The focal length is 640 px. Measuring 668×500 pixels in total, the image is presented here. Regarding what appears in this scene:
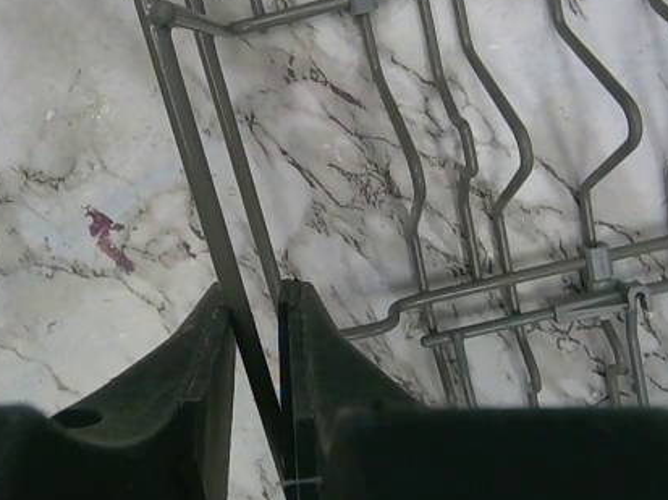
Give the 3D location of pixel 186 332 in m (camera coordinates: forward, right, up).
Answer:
(0.111, -0.026, -0.014)

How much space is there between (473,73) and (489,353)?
0.323 feet

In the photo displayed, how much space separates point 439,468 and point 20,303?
0.724 feet

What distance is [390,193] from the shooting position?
21.4cm

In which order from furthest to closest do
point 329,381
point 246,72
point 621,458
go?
point 246,72
point 329,381
point 621,458

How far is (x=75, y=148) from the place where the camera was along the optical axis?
0.204m

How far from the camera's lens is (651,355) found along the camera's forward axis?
0.236 m

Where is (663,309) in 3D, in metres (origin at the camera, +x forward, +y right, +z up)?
(0.230, 0.116, -0.021)

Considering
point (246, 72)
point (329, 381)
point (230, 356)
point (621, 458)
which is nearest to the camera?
point (621, 458)

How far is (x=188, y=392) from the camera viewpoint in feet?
0.277

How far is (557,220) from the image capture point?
21.9cm

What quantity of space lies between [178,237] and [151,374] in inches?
5.07

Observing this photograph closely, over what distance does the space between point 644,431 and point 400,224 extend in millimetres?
184

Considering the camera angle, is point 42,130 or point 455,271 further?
point 455,271

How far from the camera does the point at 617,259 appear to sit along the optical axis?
22.3cm

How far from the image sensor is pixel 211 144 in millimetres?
205

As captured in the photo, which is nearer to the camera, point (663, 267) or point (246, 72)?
point (246, 72)

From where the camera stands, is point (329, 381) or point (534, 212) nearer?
point (329, 381)

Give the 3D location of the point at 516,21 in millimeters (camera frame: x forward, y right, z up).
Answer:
(199, 57, 72)

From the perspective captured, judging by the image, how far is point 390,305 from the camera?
22.6 cm

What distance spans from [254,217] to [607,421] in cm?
18.2

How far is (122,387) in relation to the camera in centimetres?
8.6
